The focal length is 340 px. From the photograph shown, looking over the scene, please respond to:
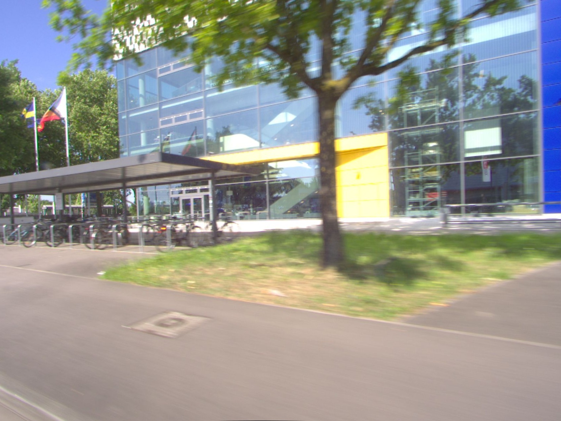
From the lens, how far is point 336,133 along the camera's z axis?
6.81 m

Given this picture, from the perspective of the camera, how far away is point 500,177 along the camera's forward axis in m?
19.2

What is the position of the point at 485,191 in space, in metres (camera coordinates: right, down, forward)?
(11.10, -1.00, 19.50)

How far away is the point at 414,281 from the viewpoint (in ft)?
19.6

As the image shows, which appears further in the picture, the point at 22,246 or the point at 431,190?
the point at 431,190

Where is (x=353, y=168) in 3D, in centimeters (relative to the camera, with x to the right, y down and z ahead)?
(481, -265, 2318)

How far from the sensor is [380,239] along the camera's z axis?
35.4 ft

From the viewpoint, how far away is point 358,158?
2299 cm

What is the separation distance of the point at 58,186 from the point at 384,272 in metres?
14.4

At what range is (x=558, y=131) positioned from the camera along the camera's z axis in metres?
18.0

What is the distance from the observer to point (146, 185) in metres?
15.8

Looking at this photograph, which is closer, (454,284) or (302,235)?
(454,284)

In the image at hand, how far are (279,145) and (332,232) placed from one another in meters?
18.9

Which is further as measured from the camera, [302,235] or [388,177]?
[388,177]

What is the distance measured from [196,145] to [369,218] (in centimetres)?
2260

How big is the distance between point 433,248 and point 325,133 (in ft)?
15.0

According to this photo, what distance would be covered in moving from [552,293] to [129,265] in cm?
745

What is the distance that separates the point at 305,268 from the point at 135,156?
5486 mm

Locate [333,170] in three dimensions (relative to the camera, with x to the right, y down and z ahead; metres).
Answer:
(1.03, -0.74, 6.77)

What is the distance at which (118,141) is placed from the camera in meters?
44.9

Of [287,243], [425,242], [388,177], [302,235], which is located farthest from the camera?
[388,177]

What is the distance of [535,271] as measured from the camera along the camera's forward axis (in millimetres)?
6289

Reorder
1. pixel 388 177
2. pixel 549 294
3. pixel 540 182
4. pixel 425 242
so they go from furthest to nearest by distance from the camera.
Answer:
pixel 388 177 > pixel 540 182 > pixel 425 242 > pixel 549 294
